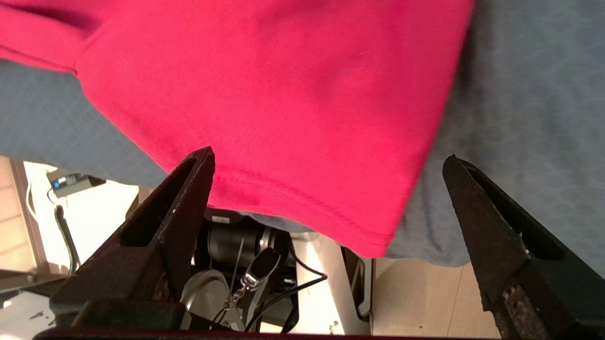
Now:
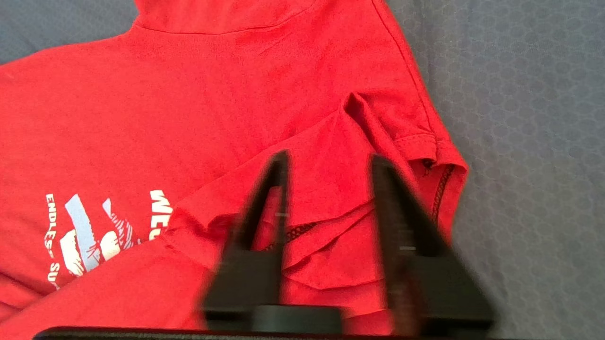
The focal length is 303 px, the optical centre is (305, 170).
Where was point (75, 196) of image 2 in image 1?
out of view
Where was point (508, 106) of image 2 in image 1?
out of view
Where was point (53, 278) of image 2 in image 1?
out of view
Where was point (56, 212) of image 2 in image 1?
out of view
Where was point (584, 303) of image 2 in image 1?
out of view
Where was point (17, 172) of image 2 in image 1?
out of view
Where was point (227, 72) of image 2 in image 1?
out of view
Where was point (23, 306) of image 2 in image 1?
out of view
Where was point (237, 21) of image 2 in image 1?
out of view
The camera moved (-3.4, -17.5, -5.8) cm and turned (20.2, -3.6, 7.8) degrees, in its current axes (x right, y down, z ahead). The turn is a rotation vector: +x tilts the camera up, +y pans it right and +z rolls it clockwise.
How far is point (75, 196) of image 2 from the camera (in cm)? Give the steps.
Same point in image 1: out of view, so can't triangulate
Depth by eye ≈ 29.3 cm
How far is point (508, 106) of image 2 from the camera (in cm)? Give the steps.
Same point in image 1: out of view, so can't triangulate
Depth by eye ≈ 16.1 cm
